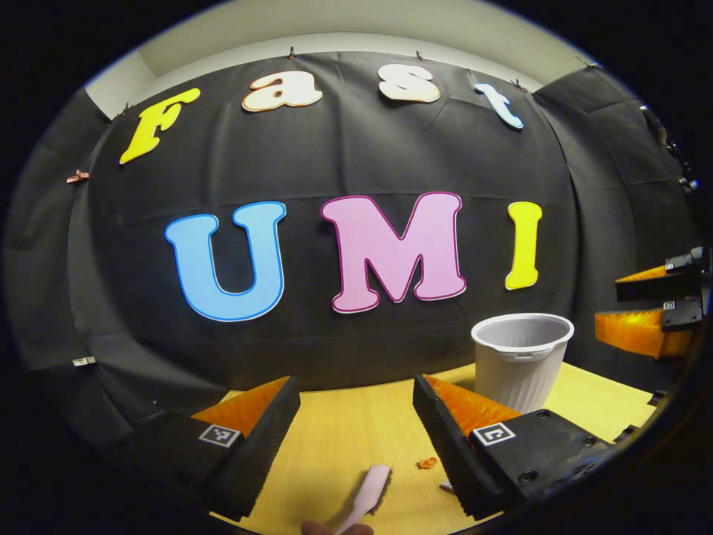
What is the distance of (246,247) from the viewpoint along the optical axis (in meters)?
0.537

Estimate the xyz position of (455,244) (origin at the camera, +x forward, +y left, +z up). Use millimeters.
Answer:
(604, -270, 73)

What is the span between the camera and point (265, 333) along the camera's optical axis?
0.574 metres

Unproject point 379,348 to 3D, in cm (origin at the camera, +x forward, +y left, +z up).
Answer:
(61.6, -6.5, -25.1)

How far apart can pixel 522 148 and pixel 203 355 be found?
135.9cm

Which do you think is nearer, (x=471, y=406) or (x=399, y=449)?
(x=471, y=406)

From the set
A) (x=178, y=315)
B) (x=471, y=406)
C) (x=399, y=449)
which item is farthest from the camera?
(x=178, y=315)

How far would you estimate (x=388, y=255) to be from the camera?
582 millimetres

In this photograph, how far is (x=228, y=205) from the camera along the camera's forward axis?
0.523m

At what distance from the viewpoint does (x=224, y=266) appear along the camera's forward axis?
20.92 inches

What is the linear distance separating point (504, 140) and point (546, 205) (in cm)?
30.8

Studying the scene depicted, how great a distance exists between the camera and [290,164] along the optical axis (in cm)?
53.9

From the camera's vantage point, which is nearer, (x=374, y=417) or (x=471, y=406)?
(x=471, y=406)

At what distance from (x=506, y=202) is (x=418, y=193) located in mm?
319

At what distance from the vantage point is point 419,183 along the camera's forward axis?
0.579 m

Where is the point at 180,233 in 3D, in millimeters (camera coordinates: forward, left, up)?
(505, 469, 106)

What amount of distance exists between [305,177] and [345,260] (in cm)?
25.6

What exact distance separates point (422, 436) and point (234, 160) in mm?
929

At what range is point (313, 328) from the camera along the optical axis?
58.9cm

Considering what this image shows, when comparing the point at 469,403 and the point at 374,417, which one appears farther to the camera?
the point at 374,417

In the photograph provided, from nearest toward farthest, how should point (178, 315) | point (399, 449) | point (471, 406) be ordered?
point (471, 406) < point (399, 449) < point (178, 315)

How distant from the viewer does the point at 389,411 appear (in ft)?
1.784

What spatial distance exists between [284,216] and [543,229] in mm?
854
